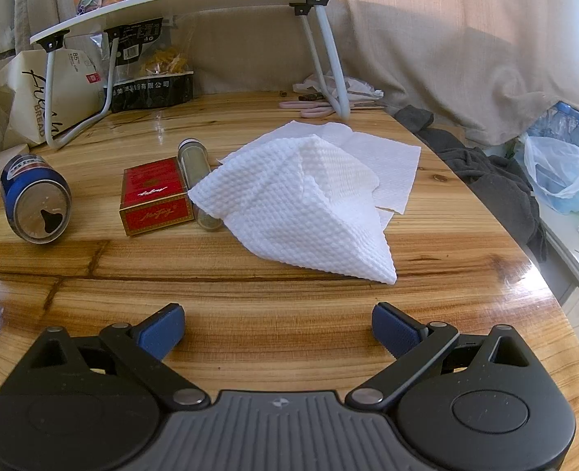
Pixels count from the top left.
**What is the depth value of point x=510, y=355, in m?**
0.071 metres

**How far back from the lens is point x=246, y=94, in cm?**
57.0 centimetres

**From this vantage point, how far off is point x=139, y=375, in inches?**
2.4 inches

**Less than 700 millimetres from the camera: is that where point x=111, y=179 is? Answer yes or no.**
yes

